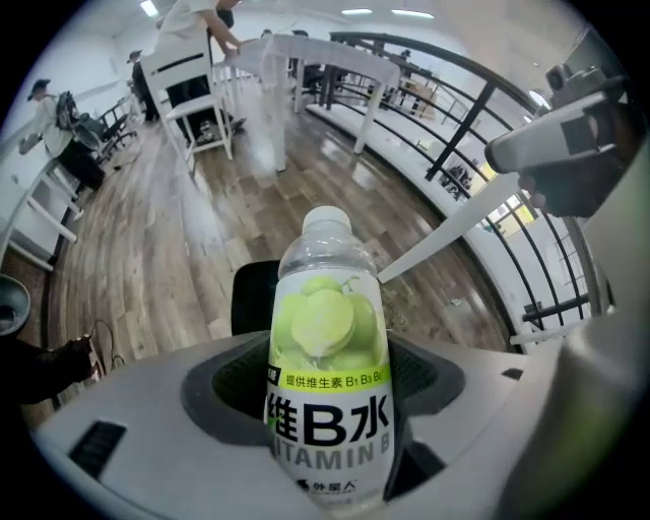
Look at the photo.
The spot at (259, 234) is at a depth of 0.704 m.
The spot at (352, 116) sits 1.404 m from the camera.
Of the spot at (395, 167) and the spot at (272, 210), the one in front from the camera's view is the spot at (272, 210).
